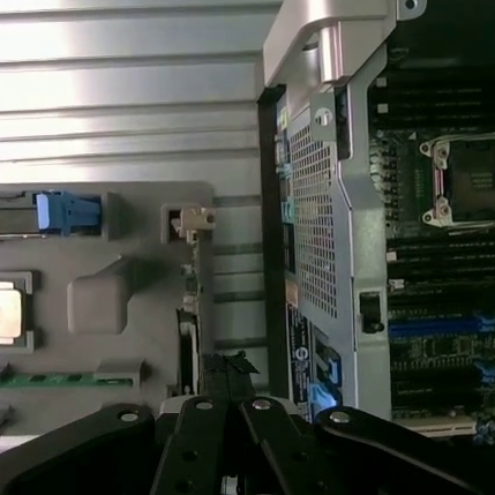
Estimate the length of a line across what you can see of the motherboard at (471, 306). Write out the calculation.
True size ≈ 30.0 cm
Edge pixels: (471, 68), (471, 439)
Apparent size = 439 − 68 = 371 px
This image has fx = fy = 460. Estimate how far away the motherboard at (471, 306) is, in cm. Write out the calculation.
Distance = focal length × true size / apparent size = 460 × 30.0 / 371 = 37.2 cm
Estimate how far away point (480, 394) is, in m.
0.370
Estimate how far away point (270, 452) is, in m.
0.086
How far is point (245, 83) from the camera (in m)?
0.374
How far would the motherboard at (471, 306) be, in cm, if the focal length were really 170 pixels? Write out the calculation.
Distance = focal length × true size / apparent size = 170 × 30.0 / 371 = 13.7 cm
